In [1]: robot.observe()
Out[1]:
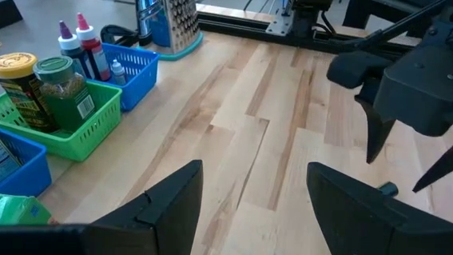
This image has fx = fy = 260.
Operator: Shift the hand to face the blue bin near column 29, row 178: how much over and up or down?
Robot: 23.3 cm left; 9.4 cm down
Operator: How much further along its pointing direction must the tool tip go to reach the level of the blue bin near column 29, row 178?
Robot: 14.7 cm
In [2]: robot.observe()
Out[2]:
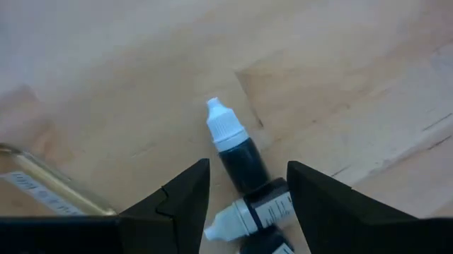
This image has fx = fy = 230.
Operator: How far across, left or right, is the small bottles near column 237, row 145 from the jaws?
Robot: 0.6 cm left
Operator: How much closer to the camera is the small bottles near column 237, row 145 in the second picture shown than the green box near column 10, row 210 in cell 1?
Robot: 5.7 cm
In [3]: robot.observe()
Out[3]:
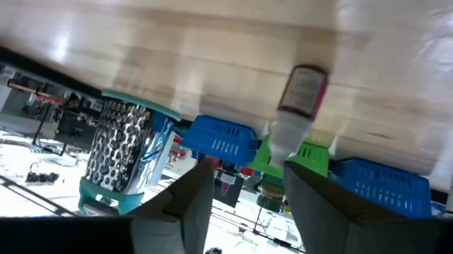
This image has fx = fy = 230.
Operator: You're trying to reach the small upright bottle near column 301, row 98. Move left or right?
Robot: right
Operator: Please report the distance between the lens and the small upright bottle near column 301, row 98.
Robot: 10.7 cm
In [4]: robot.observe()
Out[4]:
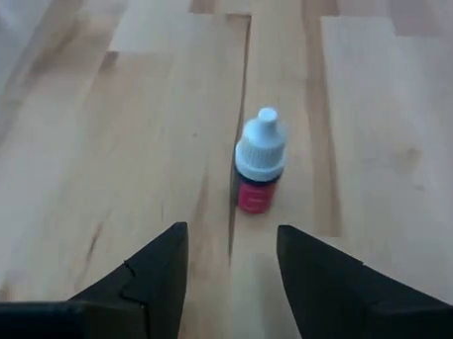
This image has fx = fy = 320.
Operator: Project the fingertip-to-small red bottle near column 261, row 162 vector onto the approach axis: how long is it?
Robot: 0.8 cm
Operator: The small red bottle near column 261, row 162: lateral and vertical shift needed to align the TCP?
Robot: 0.9 cm right; 2.4 cm up
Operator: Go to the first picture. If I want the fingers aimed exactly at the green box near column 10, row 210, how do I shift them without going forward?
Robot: 15.4 cm left; 5.2 cm down
